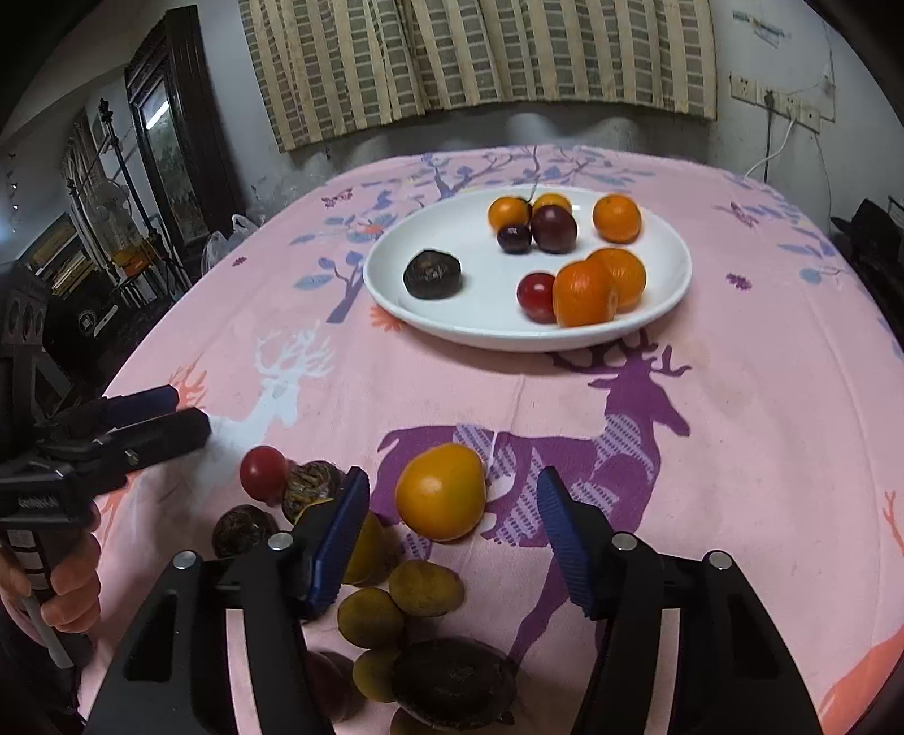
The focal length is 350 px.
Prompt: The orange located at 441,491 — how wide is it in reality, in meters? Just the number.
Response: 0.037

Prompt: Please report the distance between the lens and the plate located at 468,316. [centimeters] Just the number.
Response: 23.3

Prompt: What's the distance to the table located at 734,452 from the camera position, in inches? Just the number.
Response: 5.2

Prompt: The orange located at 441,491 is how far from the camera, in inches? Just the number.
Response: 5.1

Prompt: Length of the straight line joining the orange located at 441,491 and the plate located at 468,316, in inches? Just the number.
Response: 5.4

